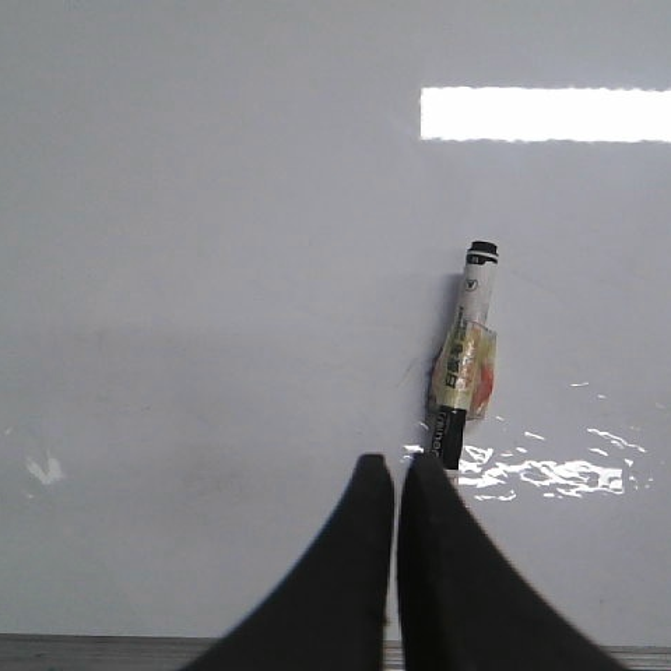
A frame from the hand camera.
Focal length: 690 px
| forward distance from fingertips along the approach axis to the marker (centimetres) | 18.8 |
